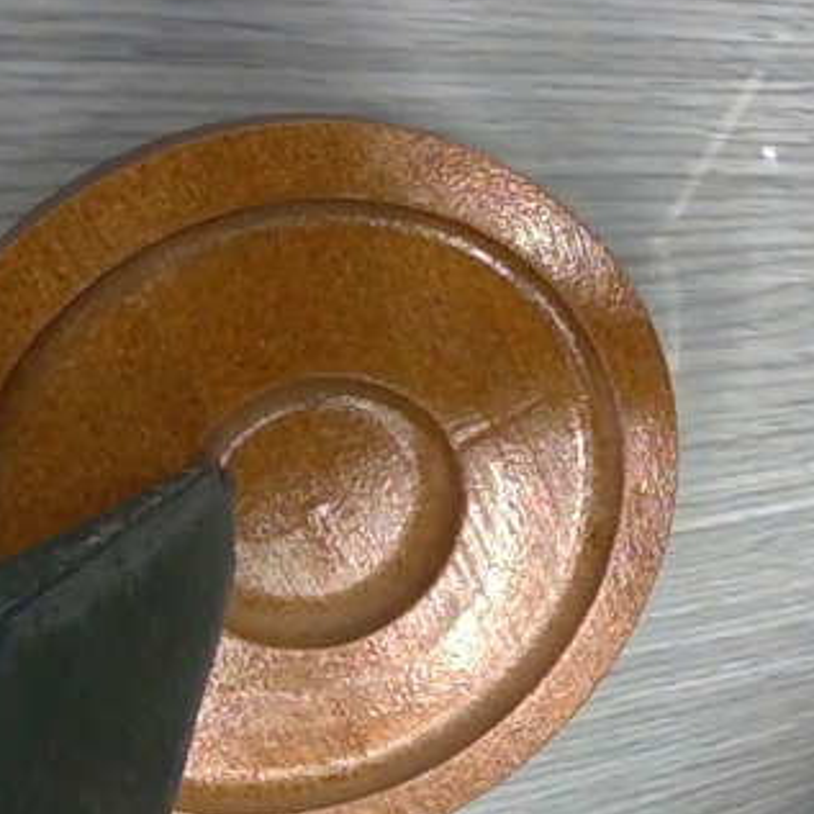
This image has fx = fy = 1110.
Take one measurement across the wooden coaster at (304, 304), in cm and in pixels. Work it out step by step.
Real span ~ 10.5 cm
Opposite edges: (29, 222), (563, 722)
Apparent span = sqrt((563 - 29)**2 + (722 - 222)**2) = 732 px
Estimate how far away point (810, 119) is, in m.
0.182
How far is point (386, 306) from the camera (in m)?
0.146
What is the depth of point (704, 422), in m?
0.190
